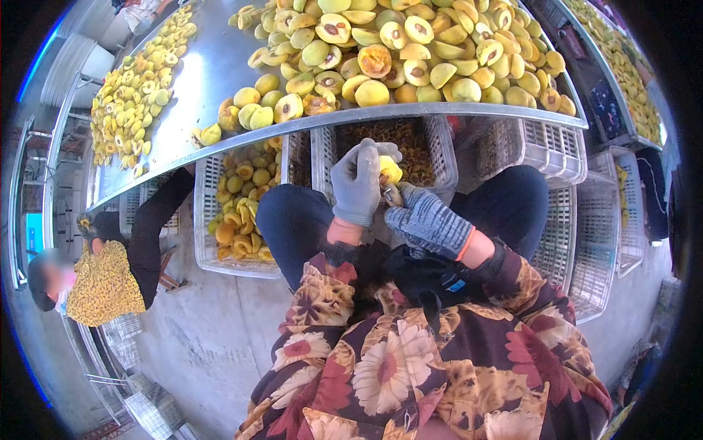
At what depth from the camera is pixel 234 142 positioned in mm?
406

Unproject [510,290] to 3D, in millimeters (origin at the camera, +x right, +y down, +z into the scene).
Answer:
(223, 92, 231)

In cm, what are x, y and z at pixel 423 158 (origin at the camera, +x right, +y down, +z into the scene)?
(26.8, -21.2, 70.3)

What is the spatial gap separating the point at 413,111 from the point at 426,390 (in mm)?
389

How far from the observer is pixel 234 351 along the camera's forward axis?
0.948 meters

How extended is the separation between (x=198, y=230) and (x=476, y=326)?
778 millimetres

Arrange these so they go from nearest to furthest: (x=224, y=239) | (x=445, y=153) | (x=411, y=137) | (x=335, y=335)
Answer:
(x=335, y=335), (x=445, y=153), (x=224, y=239), (x=411, y=137)

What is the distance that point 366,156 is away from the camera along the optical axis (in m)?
0.259

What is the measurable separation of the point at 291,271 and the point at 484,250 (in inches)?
13.00

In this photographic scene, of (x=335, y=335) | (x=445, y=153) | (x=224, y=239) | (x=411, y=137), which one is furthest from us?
(x=411, y=137)

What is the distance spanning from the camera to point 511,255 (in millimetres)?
236

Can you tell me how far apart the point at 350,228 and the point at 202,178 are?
24.40 inches

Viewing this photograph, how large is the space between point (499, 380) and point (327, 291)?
0.821ft

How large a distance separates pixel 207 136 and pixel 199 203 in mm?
329

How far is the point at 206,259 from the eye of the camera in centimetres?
66.4

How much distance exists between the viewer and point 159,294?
1.052 meters

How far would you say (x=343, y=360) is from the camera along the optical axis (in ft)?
0.728

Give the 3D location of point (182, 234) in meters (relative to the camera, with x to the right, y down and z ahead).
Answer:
(-0.864, 0.064, 0.977)

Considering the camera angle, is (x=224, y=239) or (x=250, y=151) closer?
(x=224, y=239)

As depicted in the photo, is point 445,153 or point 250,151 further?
point 250,151

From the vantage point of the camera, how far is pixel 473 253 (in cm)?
23.9

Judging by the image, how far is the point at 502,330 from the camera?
0.615ft
